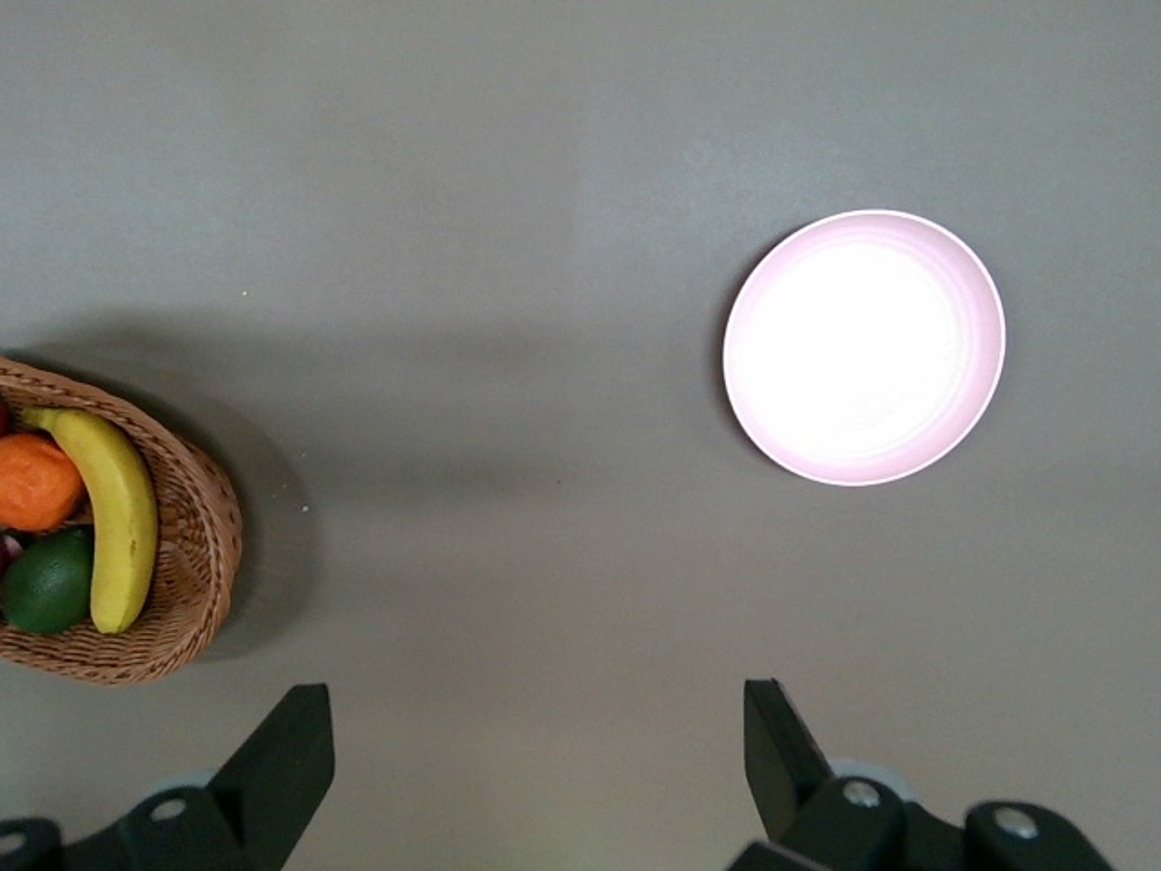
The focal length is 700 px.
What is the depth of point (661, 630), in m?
0.587
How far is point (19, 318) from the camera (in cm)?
56.8
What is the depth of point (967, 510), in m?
0.545
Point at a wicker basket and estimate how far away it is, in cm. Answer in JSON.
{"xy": [167, 648], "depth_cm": 55.9}
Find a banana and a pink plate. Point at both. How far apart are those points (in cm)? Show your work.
Banana: at (111, 467), depth ≈ 53.3 cm
Pink plate: at (864, 331), depth ≈ 51.2 cm
Difference in the image plane ≈ 57.6 cm
Depth difference = 53.3 - 51.2 = 2.1 cm
Distance = √(difference in the image plane² + depth difference²) = √(57.6² + 2.1²) = 57.6 cm
